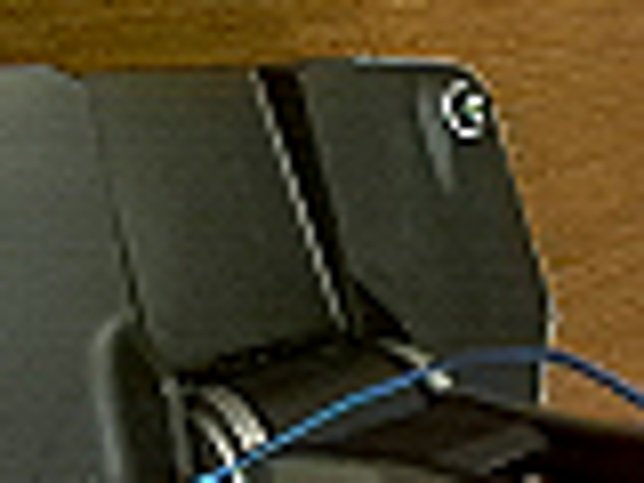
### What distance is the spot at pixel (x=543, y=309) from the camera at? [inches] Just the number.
28.8

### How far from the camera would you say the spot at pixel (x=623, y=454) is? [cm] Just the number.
37.9

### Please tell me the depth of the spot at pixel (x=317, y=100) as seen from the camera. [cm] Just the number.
62.6

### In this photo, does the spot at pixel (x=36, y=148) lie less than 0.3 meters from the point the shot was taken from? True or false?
False

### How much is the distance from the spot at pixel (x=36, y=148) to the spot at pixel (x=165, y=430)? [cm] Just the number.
20.5

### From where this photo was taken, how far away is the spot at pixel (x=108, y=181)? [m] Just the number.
0.533

